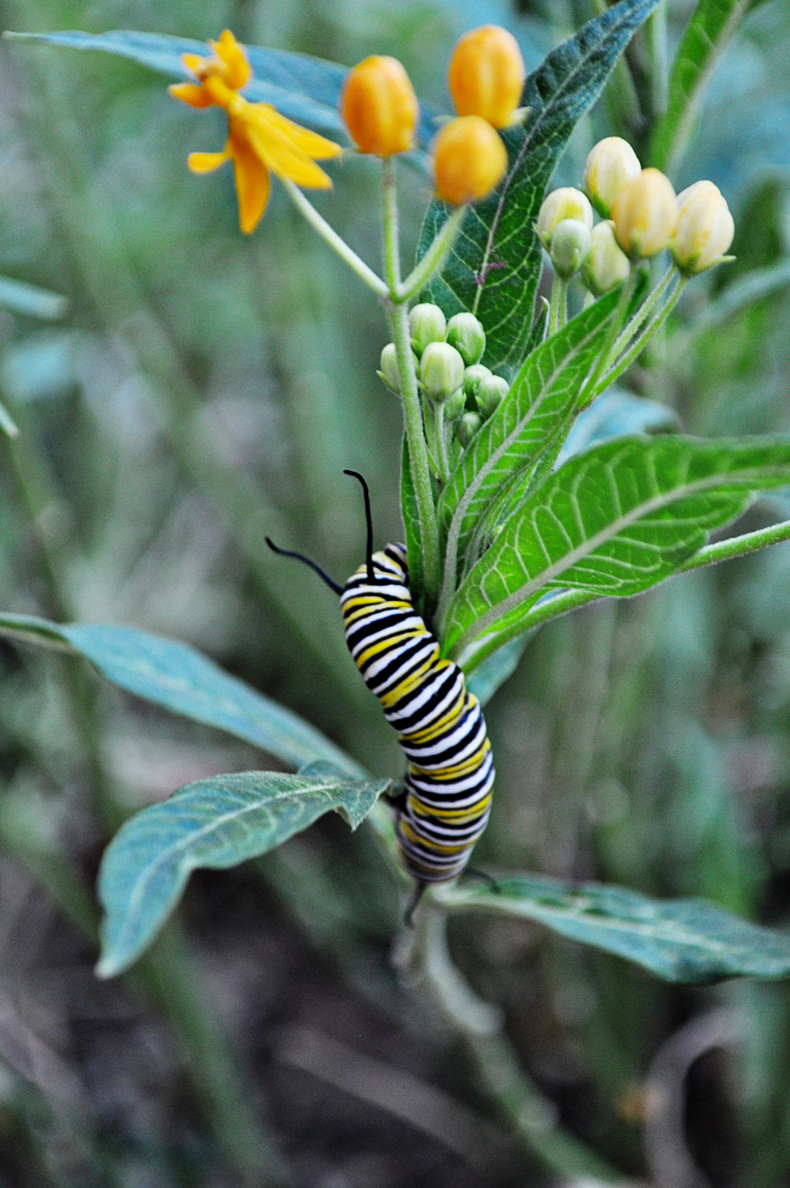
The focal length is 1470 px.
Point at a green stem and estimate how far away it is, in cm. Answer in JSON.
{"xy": [409, 390], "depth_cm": 16.2}
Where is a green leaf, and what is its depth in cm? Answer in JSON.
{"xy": [521, 425], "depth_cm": 16.5}
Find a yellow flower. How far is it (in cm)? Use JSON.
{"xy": [250, 131], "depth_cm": 16.6}
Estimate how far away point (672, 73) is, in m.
0.23
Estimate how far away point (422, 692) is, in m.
0.17
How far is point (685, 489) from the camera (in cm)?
15.2
